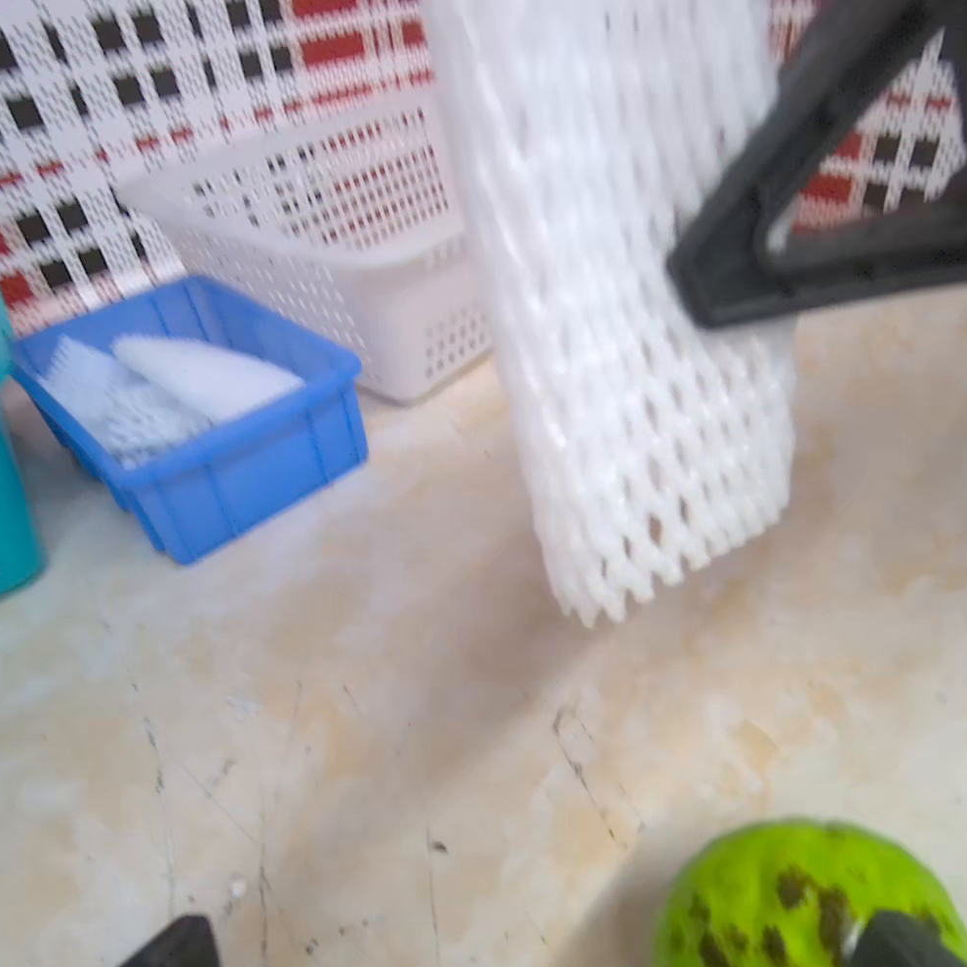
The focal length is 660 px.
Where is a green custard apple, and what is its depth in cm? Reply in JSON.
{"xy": [782, 888], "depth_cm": 14.2}
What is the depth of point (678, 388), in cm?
12.1
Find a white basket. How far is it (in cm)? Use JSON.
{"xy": [313, 213], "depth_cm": 54.9}
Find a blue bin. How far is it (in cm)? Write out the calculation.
Location: (267, 457)
Opposite edges: (82, 464), (312, 332)
Span in pixels = √((312 − 82)² + (464 − 332)²) = 265 px
Physical span ≈ 13.8 cm
Depth = focal length × physical span / span in pixels = 660 × 13.8 / 265 = 34.4 cm
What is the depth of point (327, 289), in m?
0.370
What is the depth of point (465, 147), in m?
0.095
